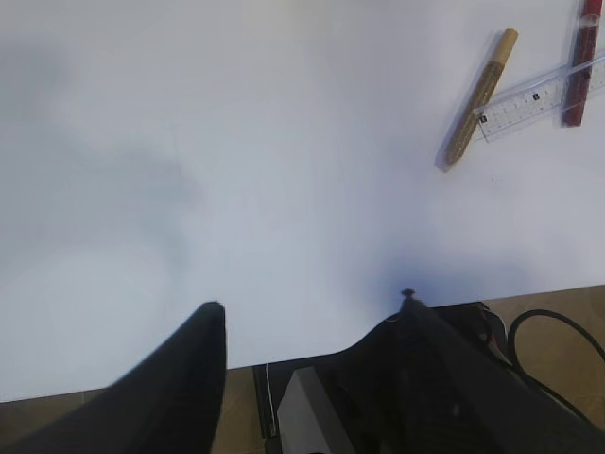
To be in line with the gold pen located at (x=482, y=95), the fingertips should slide 6 in to the right.
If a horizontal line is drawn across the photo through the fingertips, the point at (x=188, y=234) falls above it.
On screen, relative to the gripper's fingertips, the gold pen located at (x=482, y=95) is higher.
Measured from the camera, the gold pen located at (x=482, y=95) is 15 in away.
